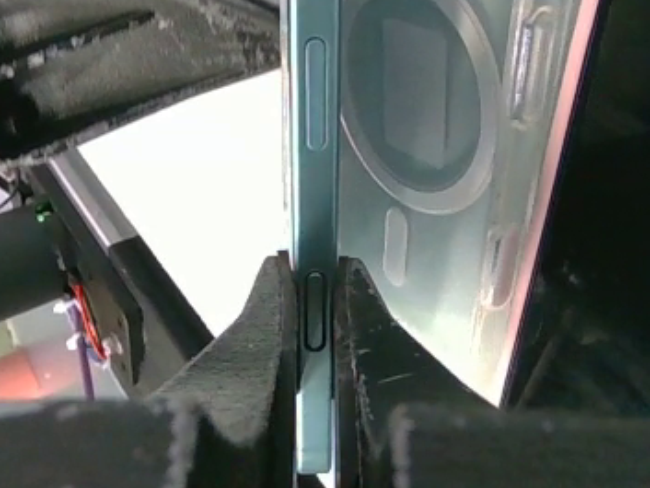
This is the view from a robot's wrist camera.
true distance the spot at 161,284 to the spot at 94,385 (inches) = 7.6
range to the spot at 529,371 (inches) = 5.5
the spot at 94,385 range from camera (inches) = 20.9
